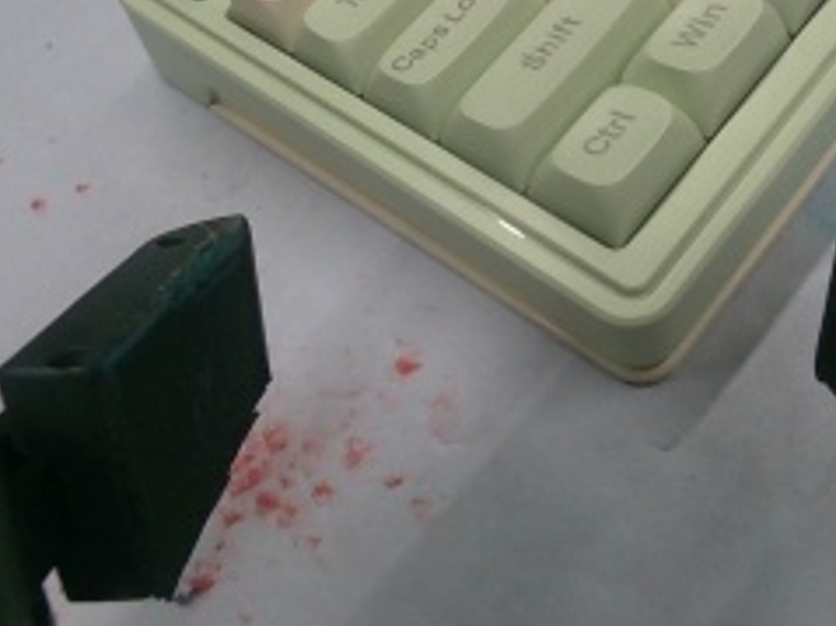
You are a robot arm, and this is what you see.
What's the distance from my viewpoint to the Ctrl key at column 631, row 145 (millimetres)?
Approximately 110 millimetres.
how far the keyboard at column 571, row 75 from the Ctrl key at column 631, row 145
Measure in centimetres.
Close to 1.7 centimetres.
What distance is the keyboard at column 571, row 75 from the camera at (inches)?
4.6 inches from the camera.
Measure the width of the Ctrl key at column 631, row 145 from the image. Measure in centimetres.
I'd estimate 1.7 centimetres.
